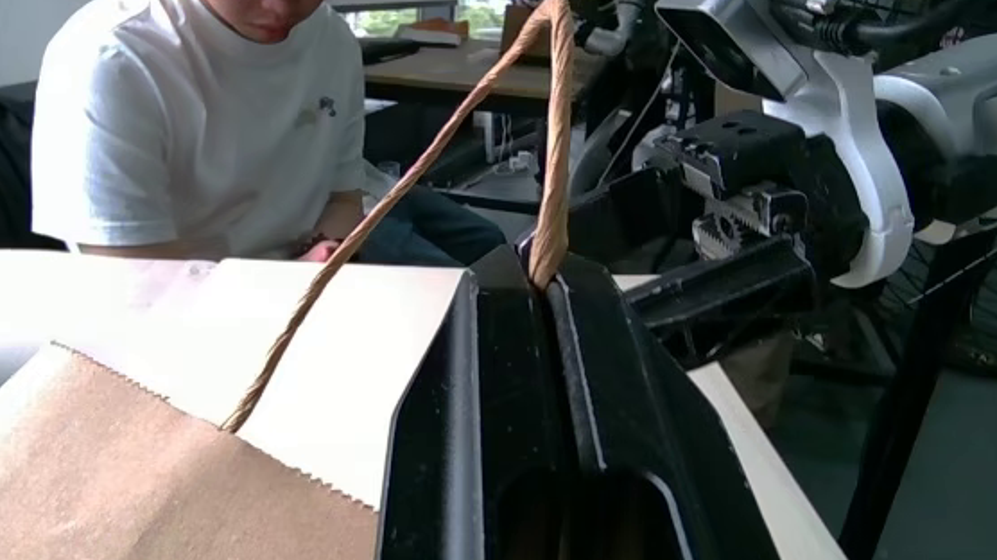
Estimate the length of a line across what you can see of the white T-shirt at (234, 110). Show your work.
Actual size: about 39.3 cm
Edges: (39, 91), (362, 123)
Size in pixels = sqrt((362 - 39)^2 + (123 - 91)^2) = 325 px
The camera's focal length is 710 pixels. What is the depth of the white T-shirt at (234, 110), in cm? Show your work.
Depth = focal length * actual size / size in pixels = 710 * 39.3 / 325 = 85.9 cm
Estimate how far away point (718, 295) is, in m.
0.182
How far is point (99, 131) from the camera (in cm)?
75.2
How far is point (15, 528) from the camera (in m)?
0.115
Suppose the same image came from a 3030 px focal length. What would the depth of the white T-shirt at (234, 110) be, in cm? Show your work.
Depth = focal length * actual size / size in pixels = 3030 * 39.3 / 325 = 366.4 cm
